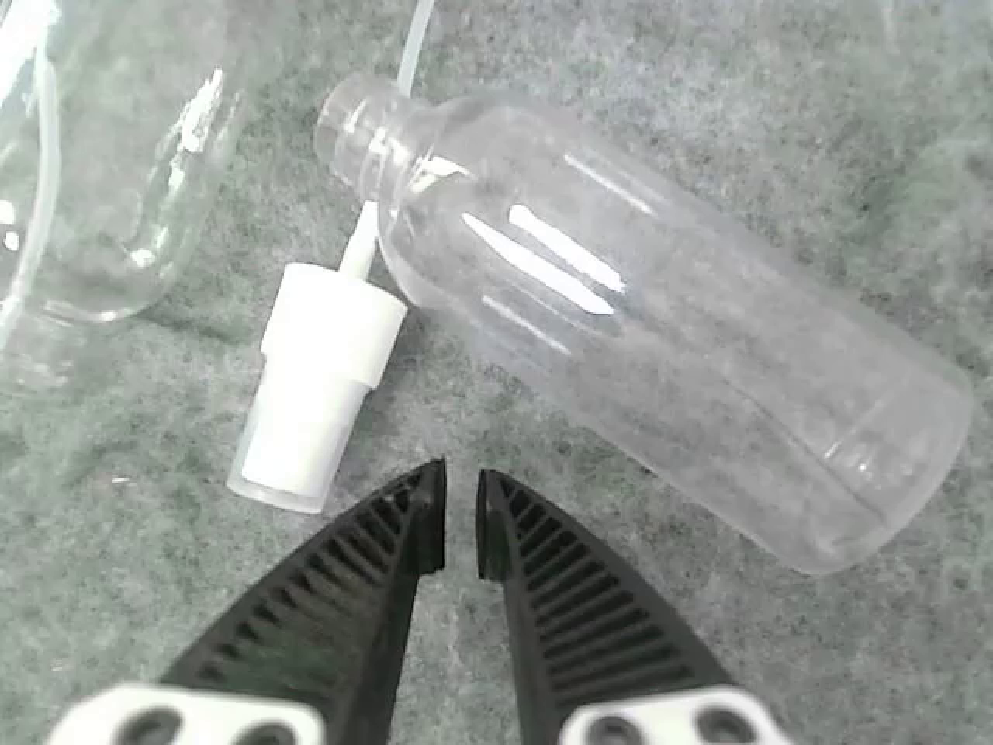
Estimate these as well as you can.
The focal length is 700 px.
Q1. Determine the length of the capless bottle @ 650,357. In millimetres, please. A rough figure will do. Spell it out.
A1. One hundred forty-seven millimetres

Q2. What depth does the camera see the capless bottle @ 650,357 at (millimetres)? A rough figure will do. Spell it out.
A2. One hundred forty-two millimetres

Q3. Determine the physical width of the capless bottle @ 650,357. In millimetres, please. A rough figure will do. Spell it out.
A3. Fifty-two millimetres

